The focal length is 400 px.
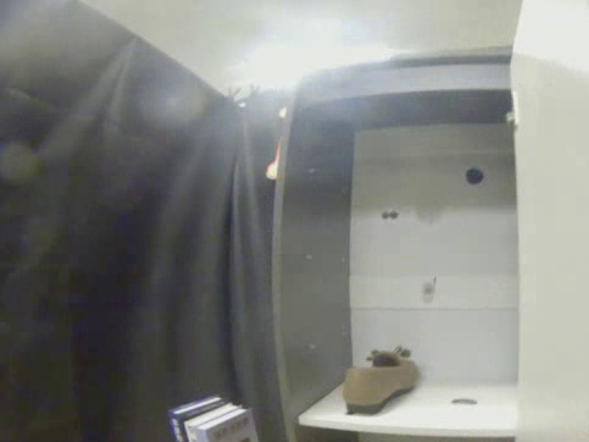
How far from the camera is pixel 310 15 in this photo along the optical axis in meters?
2.430

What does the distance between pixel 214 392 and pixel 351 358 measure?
583 millimetres

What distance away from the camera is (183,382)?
3.608 ft

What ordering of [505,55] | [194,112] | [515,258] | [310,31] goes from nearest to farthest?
1. [505,55]
2. [515,258]
3. [194,112]
4. [310,31]

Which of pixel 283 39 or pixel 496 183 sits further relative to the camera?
pixel 283 39

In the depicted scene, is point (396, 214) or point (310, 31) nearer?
point (396, 214)

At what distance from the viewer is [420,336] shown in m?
0.754

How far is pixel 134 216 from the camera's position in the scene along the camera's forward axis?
1079mm

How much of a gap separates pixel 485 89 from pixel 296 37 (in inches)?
97.46

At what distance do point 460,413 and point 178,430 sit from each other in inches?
23.44

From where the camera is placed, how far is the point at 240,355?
120.7 cm

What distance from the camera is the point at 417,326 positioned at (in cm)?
76.1

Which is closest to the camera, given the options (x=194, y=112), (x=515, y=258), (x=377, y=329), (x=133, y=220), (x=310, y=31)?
(x=515, y=258)

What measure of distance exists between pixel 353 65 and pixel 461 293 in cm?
54.0

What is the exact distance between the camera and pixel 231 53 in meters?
2.831

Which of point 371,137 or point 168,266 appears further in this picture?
point 168,266

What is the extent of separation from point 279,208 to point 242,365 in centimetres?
80.6

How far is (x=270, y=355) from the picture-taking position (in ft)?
3.816

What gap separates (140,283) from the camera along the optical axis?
1.068 meters

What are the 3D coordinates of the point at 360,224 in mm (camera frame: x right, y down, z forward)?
(142, 8, 865)

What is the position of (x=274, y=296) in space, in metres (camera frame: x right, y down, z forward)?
(-0.031, 0.122, 0.583)

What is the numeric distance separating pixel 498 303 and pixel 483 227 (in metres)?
0.180

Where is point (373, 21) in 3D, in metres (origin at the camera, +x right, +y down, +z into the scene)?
(0.337, -1.520, 2.335)
